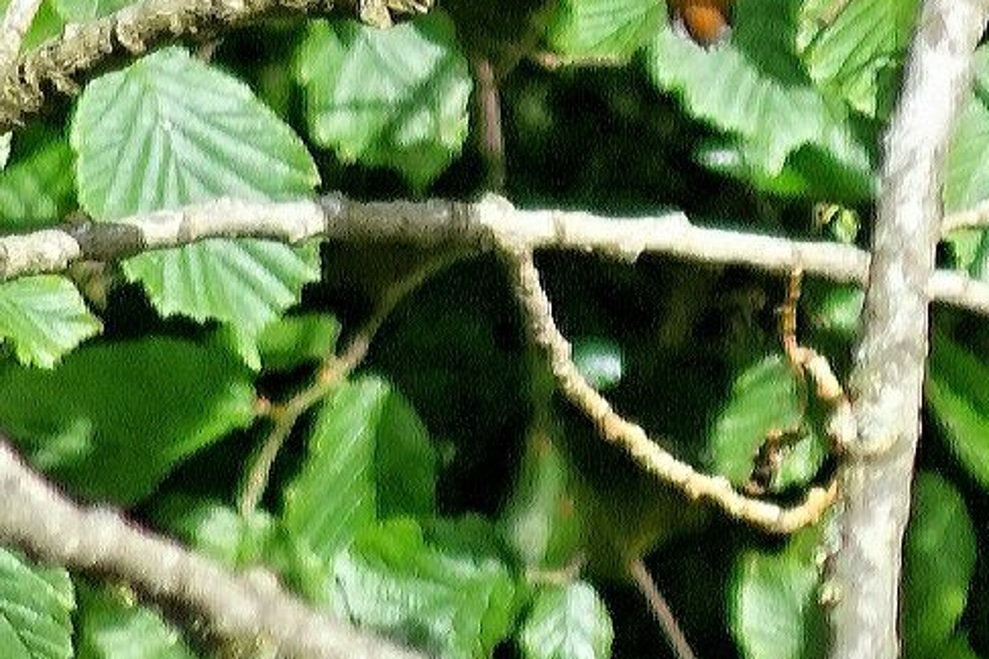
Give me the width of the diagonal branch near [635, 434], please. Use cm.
0.7 cm.
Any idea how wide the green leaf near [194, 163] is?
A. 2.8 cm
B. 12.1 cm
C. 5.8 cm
C.
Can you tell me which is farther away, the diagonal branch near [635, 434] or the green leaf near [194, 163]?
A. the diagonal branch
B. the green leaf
B.
